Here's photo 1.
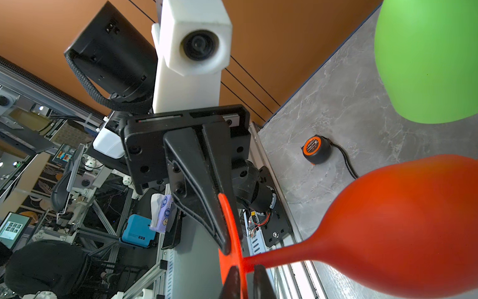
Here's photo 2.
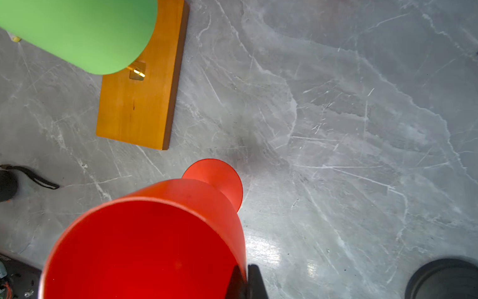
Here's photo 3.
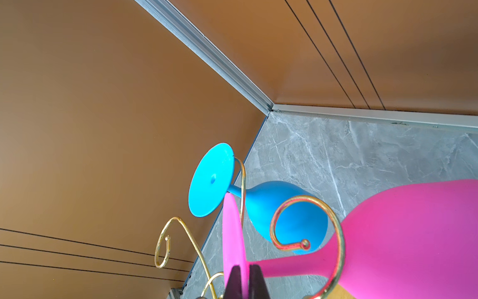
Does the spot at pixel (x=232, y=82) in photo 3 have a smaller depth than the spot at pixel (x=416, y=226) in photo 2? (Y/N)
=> N
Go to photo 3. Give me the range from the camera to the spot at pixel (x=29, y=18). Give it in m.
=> About 0.468 m
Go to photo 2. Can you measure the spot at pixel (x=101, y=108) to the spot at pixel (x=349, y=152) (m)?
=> About 0.387 m
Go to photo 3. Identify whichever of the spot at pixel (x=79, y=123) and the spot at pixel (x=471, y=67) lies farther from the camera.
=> The spot at pixel (x=79, y=123)
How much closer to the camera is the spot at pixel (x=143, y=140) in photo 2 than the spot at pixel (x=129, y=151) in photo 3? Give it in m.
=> 0.278 m
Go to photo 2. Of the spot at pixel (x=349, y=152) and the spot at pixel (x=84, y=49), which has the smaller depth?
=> The spot at pixel (x=84, y=49)
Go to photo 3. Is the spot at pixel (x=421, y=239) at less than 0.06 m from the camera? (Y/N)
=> N
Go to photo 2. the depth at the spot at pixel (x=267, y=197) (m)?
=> About 0.318 m
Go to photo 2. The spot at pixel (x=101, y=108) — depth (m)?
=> About 0.348 m
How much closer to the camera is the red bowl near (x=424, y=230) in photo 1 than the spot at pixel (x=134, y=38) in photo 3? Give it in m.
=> 0.471 m
